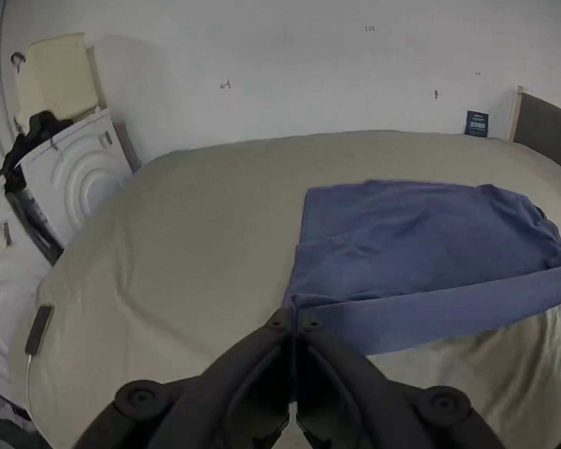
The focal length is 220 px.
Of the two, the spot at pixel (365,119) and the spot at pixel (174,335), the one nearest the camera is the spot at pixel (174,335).
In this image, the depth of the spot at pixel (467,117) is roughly 30.2 inches.
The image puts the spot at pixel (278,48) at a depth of 28.1 inches.
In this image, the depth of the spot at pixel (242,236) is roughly 16.4 inches.
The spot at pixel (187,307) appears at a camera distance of 12.1 inches.
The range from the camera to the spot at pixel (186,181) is 26.3 inches.
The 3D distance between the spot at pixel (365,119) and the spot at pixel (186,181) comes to 31.8 inches.
